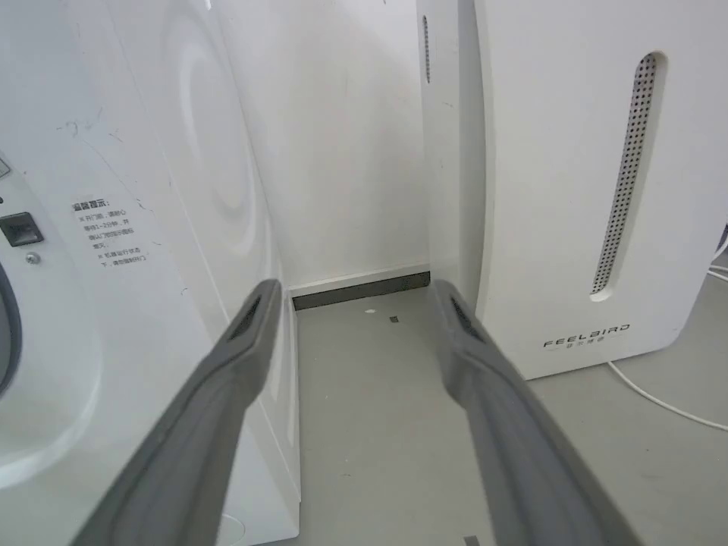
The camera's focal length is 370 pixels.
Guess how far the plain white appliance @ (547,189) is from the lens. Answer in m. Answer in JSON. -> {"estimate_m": 0.441}
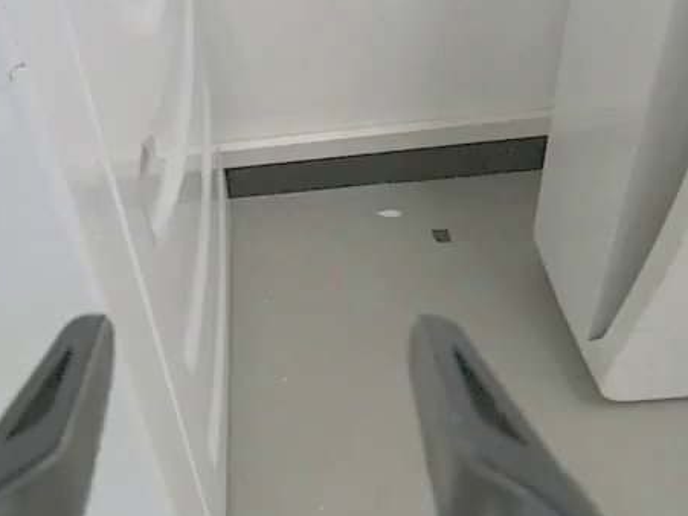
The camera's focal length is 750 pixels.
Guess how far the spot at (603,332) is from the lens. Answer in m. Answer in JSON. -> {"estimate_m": 0.607}
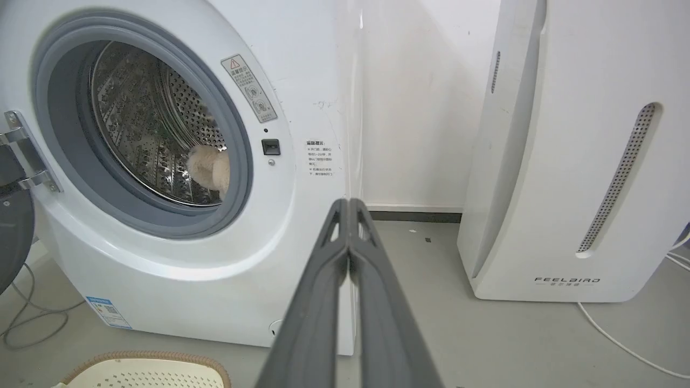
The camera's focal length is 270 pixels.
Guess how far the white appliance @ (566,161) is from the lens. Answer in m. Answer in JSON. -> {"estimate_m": 0.446}
